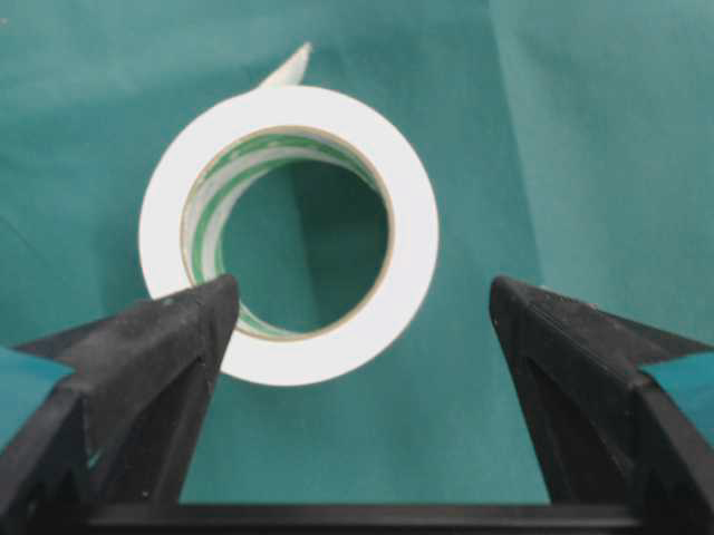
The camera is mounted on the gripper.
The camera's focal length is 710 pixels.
[INFO] roll (x, y): [407, 223]
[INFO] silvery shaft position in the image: not visible
